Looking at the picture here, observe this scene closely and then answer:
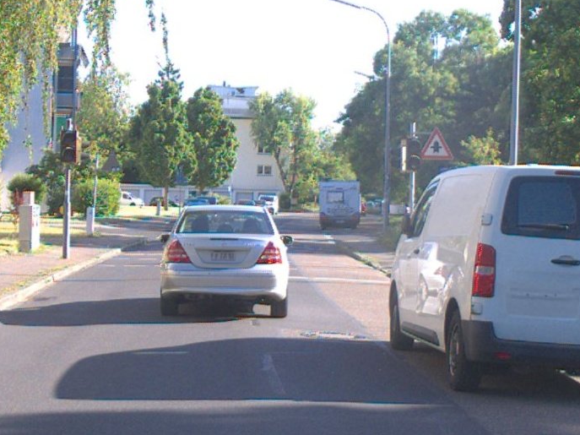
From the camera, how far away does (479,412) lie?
34.5ft

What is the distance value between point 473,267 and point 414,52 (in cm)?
6369

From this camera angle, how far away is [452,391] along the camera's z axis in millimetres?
11457

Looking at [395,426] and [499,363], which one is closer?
[395,426]

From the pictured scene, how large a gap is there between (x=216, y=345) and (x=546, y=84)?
123ft

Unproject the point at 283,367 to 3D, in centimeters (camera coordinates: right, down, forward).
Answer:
(-7, 132, 1268)

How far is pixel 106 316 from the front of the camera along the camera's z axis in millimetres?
17919

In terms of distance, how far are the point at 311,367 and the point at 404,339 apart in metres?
2.25

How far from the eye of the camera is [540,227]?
1131 cm

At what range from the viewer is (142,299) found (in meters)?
21.0

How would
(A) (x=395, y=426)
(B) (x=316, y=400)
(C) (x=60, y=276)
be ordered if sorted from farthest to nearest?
(C) (x=60, y=276)
(B) (x=316, y=400)
(A) (x=395, y=426)

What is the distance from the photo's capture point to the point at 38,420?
31.0ft

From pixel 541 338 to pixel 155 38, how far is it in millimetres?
20898

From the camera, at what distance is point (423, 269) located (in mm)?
13532

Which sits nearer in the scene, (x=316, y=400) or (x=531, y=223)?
(x=316, y=400)

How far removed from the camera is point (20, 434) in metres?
8.90

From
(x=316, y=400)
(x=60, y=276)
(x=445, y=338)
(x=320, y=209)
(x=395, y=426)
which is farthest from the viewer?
(x=320, y=209)

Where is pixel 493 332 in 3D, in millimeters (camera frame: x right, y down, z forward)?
(1639, 883, 11100)

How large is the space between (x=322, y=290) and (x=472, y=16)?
55435 mm

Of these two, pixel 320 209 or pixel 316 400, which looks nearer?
pixel 316 400

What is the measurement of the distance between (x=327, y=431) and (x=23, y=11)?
19796 millimetres

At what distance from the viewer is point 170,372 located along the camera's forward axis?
12150 mm

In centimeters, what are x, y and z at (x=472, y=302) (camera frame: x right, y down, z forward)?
(151, 67, 1137)
